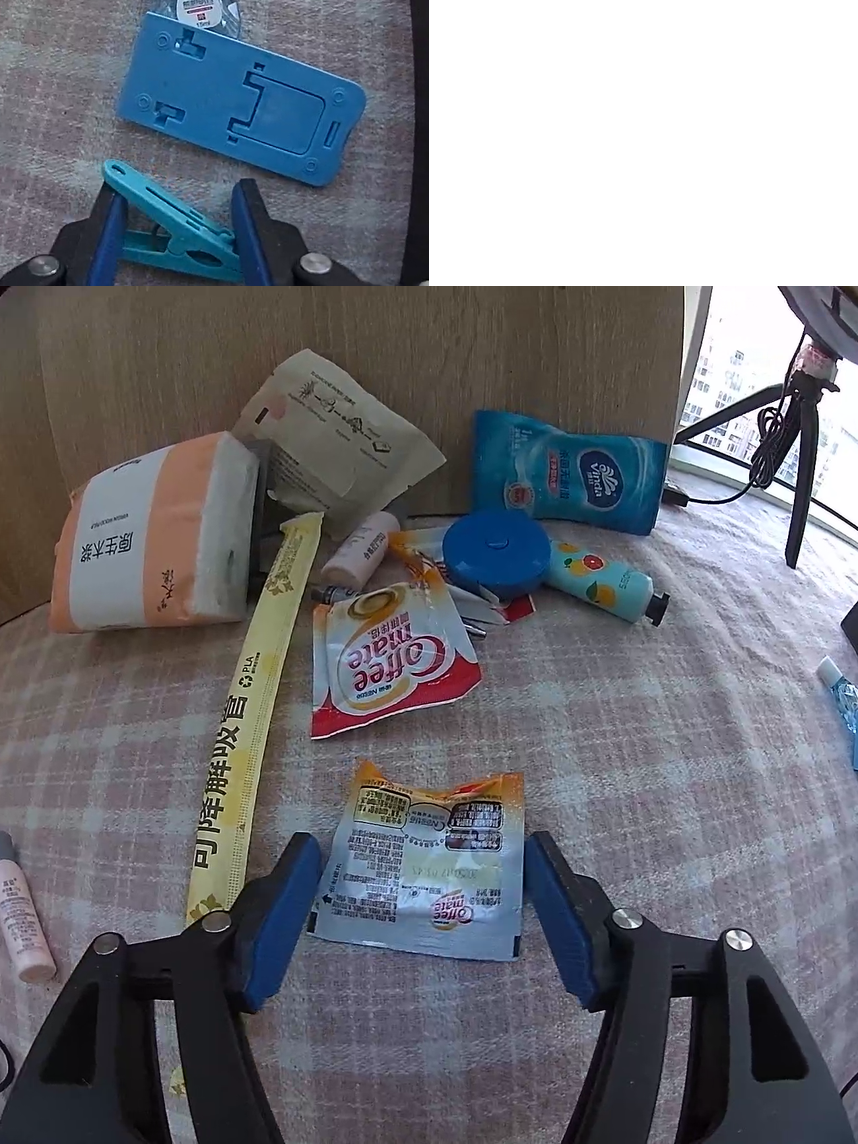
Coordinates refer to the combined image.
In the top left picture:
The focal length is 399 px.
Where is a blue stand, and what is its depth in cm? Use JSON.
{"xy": [242, 102], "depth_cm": 12.4}
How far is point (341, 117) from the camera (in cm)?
11.8
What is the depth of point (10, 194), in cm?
13.4
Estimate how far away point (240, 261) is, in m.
0.097
